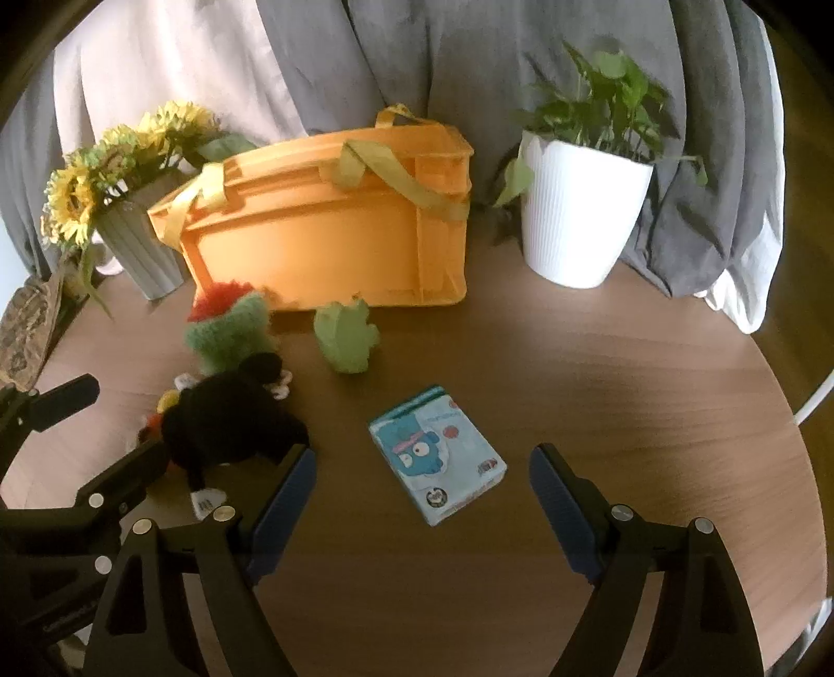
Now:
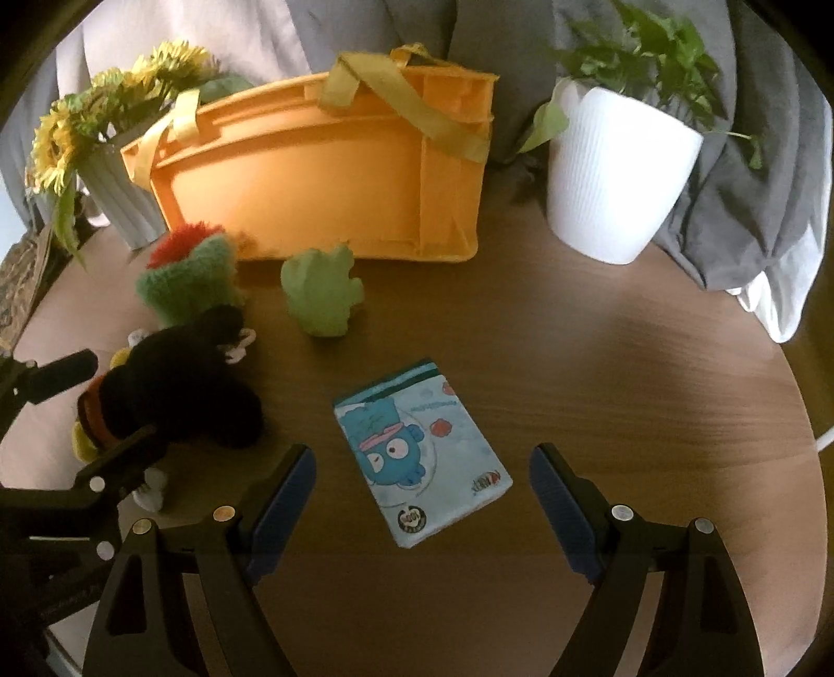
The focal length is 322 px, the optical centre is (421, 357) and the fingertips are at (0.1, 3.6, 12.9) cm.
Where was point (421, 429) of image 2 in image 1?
[436, 434]
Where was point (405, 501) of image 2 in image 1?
[430, 485]
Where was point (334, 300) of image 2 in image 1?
[357, 344]
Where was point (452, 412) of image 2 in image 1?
[458, 420]
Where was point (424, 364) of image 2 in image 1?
[433, 388]
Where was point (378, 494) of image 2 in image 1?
[410, 482]
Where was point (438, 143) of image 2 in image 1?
[428, 212]
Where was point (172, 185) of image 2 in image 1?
[199, 246]
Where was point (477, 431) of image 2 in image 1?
[477, 432]
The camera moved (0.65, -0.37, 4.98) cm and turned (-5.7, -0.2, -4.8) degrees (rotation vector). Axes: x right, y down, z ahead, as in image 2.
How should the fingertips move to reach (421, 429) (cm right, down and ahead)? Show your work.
Match in image 1: (436, 434)
Lens distortion: small
Corrected for the turn = (436, 434) rotated by (5.7, 0.2, 4.8) degrees = (432, 402)
Disparity in y = 402 − 429 = -27 px
Pixels from centre = 402 − 357 = 45 px
Depth = (focal length × move down − pixels from centre × move ahead) / disparity = (322 × (-0.37) − 45 × 4.98) / (-27) = (-119.14 − 224.1) / (-27) = -343.24 / (-27) = 12.7 cm
Right of the camera = (x − centre x) × depth / focal length = (421 − 421) × 12.7 / 322 = 0.0 cm
Down from the camera = (y − centre y) × depth / focal length = (429 − 357) × 12.7 / 322 = 2.8 cm
Offset = (right, down, depth) − fingertips = (0.0, 2.8, 12.7) − (0.1, 3.6, 12.9) = (-0.1, -0.8, -0.2) cm
If I closed now, would that point be between the fingertips? yes
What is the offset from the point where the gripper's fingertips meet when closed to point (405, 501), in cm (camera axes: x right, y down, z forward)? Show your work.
Match in image 1: (430, 485)
Lens distortion: small
Corrected for the turn = (430, 485) rotated by (5.7, 0.2, 4.8) degrees = (422, 450)
Disparity in y = 450 − 501 = -51 px
Pixels from centre = 450 − 357 = 93 px
Depth = (focal length × move down − pixels from centre × move ahead) / disparity = (322 × (-0.37) − 93 × 4.98) / (-51) = (-119.14 − 463.14) / (-51) = -582.28 / (-51) = 11.4 cm
Right of the camera ≈ -0.6 cm
Down from the camera ≈ 5.5 cm
Offset = (right, down, depth) − fingertips = (-0.6, 5.5, 11.4) − (0.1, 3.6, 12.9) = (-0.7, 1.9, -1.5) cm
If I closed now, would that point be between the fingertips? maybe
